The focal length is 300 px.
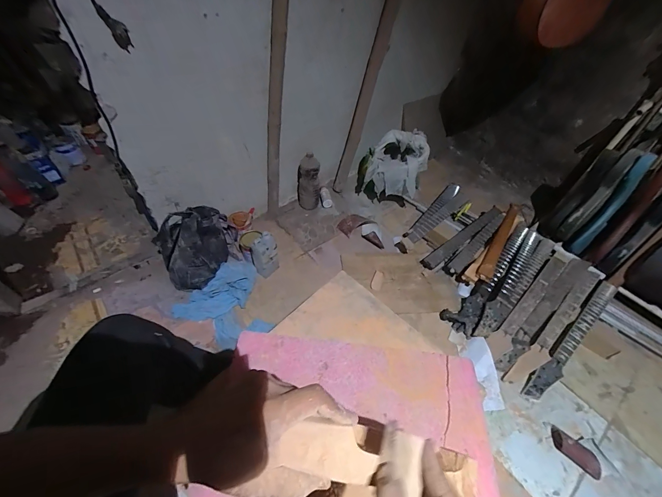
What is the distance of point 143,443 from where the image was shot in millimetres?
258

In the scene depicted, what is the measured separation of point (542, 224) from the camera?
4.888 feet

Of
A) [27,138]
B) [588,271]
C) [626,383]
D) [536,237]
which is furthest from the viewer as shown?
[27,138]

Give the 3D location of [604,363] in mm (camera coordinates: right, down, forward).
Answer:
(1029, 432, 1125)

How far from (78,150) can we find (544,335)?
2.457 metres

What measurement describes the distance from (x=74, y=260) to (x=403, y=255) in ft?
4.801

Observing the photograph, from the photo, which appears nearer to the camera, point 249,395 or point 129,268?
point 249,395

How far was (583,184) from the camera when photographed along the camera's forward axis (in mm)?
1349

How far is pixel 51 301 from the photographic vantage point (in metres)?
1.119

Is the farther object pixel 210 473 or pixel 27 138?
pixel 27 138

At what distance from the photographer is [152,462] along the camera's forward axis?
245 mm

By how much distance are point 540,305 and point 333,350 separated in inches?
37.67

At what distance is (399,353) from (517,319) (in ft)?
2.316

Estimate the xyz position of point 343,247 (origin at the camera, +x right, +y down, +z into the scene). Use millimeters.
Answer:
(60, -3, 1465)

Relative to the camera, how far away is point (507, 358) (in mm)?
1087

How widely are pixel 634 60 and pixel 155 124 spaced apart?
6.267ft

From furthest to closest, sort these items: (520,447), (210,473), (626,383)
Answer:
(626,383) > (520,447) > (210,473)

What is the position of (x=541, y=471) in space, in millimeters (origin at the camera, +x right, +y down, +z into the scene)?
(633, 671, 900)

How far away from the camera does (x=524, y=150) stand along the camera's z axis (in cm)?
175.5

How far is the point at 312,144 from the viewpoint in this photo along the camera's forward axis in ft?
4.811

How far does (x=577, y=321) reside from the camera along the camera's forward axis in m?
1.149

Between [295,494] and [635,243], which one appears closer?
[295,494]

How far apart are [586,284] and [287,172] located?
55.31 inches
